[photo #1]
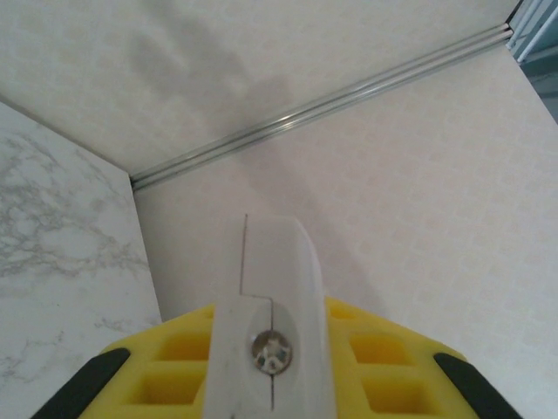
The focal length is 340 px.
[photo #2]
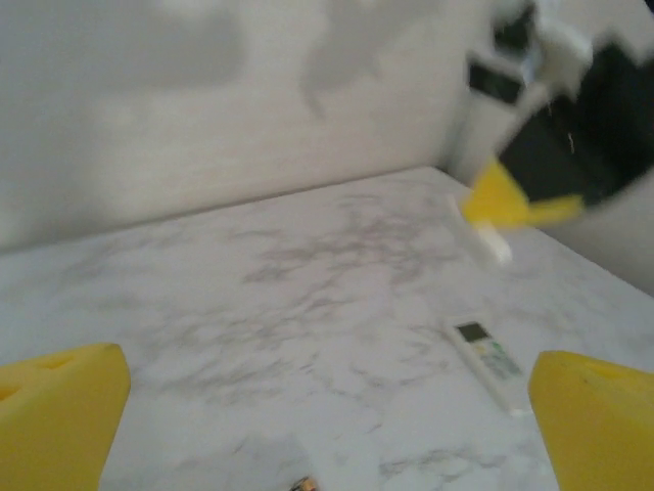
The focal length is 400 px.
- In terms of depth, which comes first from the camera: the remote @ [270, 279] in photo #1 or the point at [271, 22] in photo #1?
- the remote @ [270, 279] in photo #1
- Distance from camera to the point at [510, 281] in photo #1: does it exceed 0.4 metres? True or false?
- true
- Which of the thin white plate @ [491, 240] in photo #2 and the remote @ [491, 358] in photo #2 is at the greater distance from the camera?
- the remote
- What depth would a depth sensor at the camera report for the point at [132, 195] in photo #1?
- ~0.784 metres
